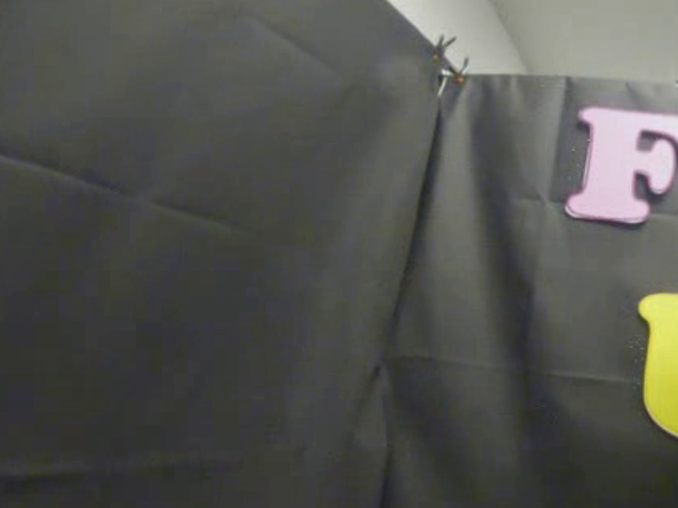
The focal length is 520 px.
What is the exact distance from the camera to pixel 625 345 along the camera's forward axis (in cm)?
91.8

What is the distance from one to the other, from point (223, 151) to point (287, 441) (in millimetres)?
586

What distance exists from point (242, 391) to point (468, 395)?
0.492 metres

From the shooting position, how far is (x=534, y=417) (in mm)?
956

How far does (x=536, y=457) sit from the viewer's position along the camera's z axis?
924mm

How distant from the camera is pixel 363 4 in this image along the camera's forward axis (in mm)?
1165

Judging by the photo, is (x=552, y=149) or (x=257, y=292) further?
(x=552, y=149)

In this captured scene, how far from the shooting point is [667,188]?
39.29 inches

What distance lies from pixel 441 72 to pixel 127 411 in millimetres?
1235

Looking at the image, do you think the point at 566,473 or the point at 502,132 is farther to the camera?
the point at 502,132

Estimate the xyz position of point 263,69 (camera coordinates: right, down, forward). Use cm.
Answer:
(-17.6, -40.1, 94.6)

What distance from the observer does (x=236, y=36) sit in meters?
0.898

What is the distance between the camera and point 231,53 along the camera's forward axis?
2.928 feet

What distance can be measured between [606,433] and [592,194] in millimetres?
626

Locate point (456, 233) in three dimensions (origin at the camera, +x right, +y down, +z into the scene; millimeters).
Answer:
(271, -56, 1183)

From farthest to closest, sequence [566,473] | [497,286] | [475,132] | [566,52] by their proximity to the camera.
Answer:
[566,52]
[475,132]
[497,286]
[566,473]

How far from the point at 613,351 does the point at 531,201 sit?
446mm

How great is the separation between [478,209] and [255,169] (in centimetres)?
55.1

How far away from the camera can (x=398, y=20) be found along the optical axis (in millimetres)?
1268

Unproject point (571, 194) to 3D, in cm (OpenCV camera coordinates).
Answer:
(52.7, -17.1, 110.3)

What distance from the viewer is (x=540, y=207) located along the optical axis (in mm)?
1123

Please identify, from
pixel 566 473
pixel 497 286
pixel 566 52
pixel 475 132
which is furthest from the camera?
pixel 566 52

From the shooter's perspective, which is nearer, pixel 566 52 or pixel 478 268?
pixel 478 268
